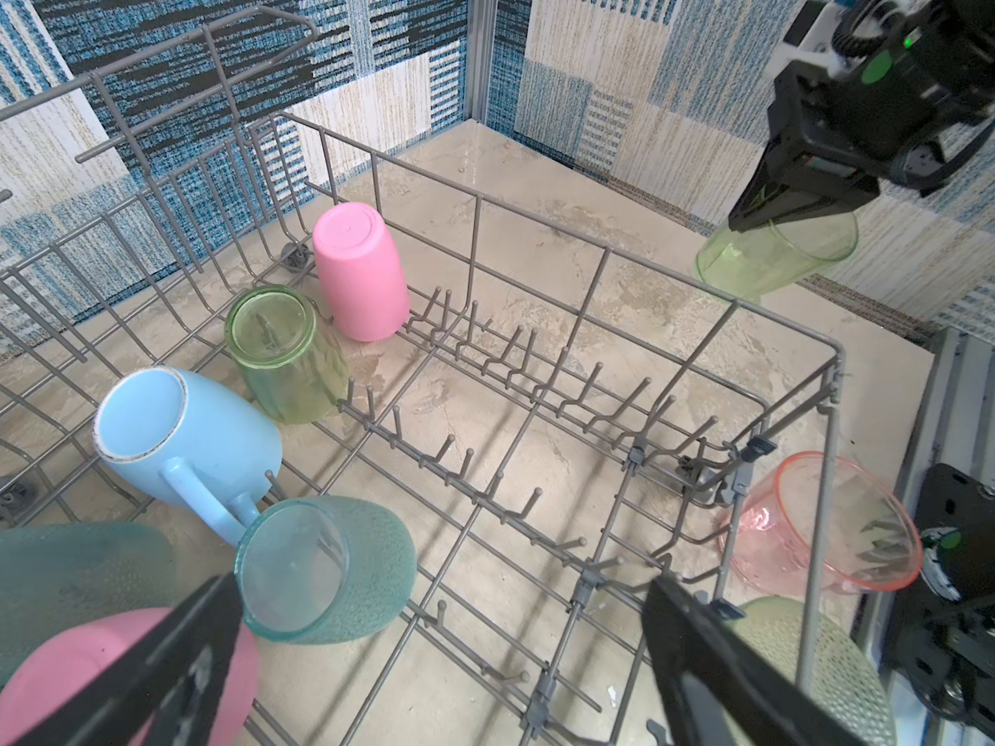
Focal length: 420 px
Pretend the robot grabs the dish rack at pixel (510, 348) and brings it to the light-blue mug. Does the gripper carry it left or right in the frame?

left

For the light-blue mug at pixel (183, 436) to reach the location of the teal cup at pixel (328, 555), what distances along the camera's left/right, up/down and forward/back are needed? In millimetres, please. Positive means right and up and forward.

[97, -42, -52]

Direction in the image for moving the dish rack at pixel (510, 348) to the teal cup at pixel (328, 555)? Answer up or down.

down

